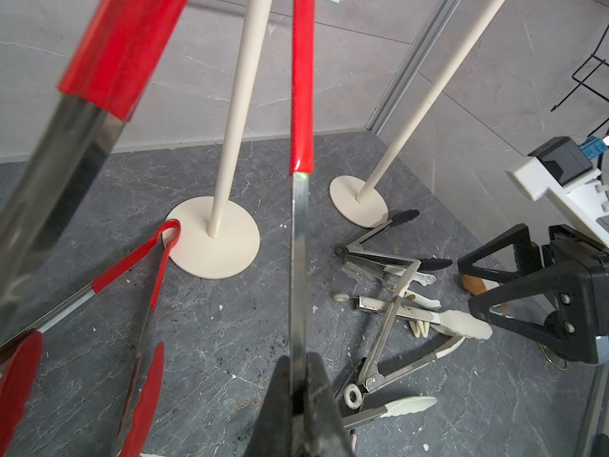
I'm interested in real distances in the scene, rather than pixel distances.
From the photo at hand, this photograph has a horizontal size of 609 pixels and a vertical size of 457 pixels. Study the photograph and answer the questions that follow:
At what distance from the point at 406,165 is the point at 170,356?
2.499 feet

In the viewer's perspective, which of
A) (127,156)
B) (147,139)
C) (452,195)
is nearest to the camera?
(127,156)

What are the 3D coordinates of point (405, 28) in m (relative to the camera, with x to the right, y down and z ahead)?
(0.235, -0.439, 0.644)

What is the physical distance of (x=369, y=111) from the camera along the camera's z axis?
0.81 m

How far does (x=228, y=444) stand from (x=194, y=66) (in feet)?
1.60

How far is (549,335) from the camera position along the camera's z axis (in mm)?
222

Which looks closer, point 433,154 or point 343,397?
point 343,397

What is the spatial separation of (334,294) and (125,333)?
0.28 metres

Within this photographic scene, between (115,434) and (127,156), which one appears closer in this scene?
(115,434)

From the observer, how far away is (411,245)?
1.924 feet

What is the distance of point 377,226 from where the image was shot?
0.58m

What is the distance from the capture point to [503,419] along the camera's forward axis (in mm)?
429

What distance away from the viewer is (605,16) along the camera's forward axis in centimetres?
48.7

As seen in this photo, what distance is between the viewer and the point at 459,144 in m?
0.72

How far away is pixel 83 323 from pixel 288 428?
331mm

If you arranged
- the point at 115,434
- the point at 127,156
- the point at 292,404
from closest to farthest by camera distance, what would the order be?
the point at 292,404 → the point at 115,434 → the point at 127,156

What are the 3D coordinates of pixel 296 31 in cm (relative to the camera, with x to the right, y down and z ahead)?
(-0.2, -5.1, 7.5)

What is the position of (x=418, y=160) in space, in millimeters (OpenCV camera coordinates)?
(327, -186, 812)

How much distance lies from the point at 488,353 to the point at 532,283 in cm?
34.2

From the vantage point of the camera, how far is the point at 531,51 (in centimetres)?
57.2

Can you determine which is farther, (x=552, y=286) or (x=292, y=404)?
(x=552, y=286)

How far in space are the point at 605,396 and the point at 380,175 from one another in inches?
21.66

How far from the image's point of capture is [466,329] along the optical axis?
448mm
